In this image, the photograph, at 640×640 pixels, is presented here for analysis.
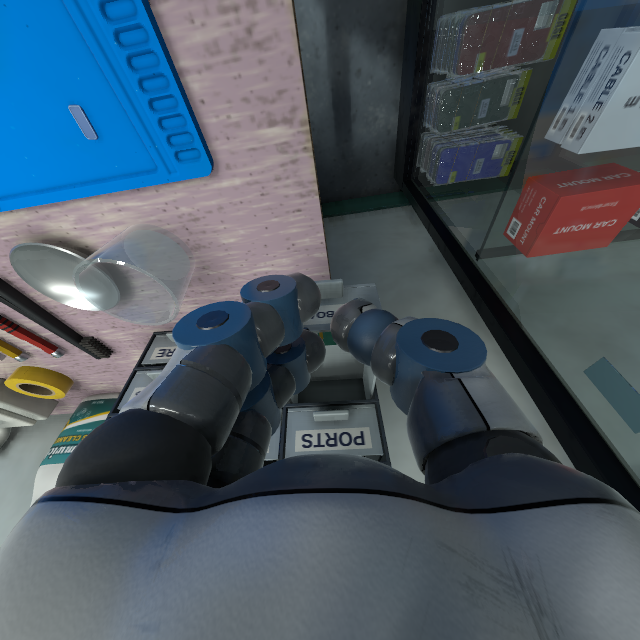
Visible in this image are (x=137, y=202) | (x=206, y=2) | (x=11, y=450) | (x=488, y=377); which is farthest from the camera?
(x=11, y=450)

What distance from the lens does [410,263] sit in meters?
0.619

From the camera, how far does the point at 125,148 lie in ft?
0.464

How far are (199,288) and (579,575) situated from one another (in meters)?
0.252

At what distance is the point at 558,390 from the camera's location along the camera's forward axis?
0.288 m

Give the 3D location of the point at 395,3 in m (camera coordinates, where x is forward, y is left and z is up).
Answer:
(0.564, -0.177, 0.741)

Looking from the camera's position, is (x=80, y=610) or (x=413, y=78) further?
(x=413, y=78)

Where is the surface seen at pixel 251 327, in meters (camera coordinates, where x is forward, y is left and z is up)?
(0.073, 0.021, -0.002)

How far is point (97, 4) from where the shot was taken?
0.334 feet

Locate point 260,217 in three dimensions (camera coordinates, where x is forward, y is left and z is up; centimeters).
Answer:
(17.7, 4.4, 7.5)

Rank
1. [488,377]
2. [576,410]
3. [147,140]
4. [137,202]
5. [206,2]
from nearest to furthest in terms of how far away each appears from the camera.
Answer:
1. [488,377]
2. [206,2]
3. [147,140]
4. [137,202]
5. [576,410]

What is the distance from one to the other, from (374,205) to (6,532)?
1.072 m

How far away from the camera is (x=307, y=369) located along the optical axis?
11.2 cm

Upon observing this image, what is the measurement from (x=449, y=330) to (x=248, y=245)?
0.165 meters

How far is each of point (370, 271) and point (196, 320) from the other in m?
0.586

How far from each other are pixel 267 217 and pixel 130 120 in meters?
0.086

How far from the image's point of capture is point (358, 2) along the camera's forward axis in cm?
56.1

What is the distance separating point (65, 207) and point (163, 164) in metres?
0.088

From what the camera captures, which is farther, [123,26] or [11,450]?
[11,450]

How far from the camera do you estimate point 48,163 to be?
5.75 inches

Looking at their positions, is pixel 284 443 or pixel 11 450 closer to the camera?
pixel 284 443

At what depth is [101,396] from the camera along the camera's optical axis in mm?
377

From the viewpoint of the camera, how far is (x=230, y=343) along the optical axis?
67mm
